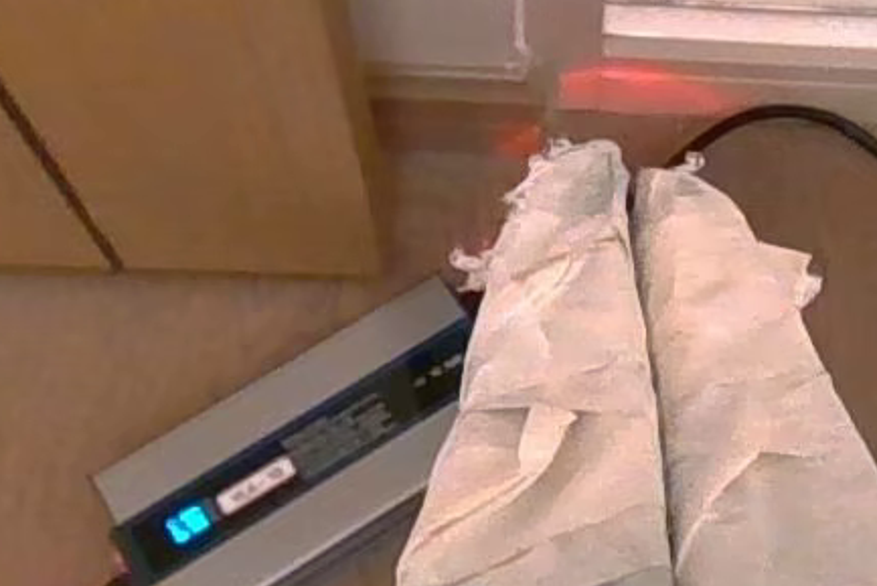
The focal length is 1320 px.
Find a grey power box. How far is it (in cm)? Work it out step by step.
Pixel: (286, 477)
Endpoints: (262, 377), (360, 543)
Span in pixels = sqrt((360 - 262)^2 + (543 - 377)^2) = 193 px
Actual span: about 10.5 cm
Distance = focal length * actual span / span in pixels = 1320 * 10.5 / 193 = 71.8 cm
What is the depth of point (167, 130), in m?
0.64
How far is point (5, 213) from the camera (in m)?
0.72
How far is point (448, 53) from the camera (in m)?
0.78
